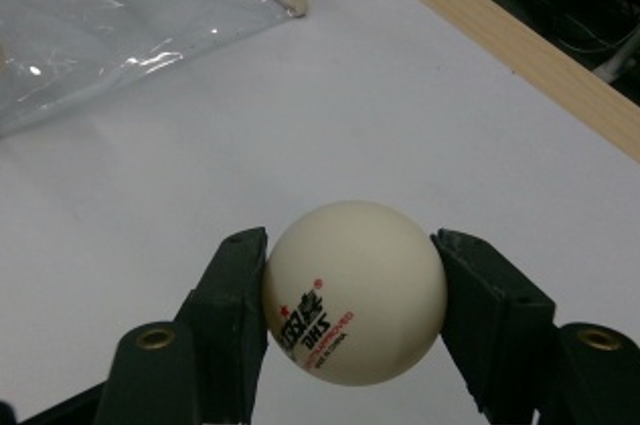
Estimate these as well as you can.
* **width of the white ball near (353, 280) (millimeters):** 34
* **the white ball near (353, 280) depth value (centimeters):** 7
